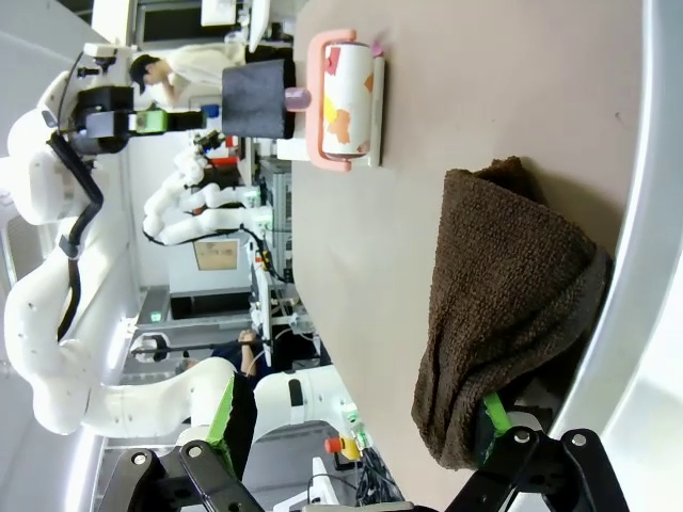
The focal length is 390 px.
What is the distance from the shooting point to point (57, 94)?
1.188 feet

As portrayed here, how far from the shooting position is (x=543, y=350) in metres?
0.124

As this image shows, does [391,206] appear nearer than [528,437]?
No

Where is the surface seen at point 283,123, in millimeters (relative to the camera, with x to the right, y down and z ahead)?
(-59, -142, 377)

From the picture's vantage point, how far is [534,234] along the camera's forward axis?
0.123m

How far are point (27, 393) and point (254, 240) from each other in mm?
2021

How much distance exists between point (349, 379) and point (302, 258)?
31.1 cm

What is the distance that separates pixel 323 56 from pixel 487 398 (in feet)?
1.060

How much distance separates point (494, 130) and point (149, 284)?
19.871ft

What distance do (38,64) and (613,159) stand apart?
3639 mm

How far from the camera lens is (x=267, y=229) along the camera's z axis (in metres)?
2.134

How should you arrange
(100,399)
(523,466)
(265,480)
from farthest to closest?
(265,480) → (100,399) → (523,466)

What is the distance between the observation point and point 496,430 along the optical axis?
96mm

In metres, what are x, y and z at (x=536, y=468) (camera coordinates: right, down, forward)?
(0.050, 0.053, 0.082)

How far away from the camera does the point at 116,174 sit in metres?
4.516

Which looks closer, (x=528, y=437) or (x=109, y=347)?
(x=528, y=437)

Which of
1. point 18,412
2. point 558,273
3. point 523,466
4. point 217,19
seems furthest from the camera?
point 217,19

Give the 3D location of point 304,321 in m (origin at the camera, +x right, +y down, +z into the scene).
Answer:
(-0.234, 0.372, 2.446)

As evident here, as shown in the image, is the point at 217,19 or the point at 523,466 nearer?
the point at 523,466

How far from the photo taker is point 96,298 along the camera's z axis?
12.068 ft

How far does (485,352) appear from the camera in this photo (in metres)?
0.129

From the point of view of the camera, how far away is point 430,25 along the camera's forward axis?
256 millimetres

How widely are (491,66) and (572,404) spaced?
18.9 cm
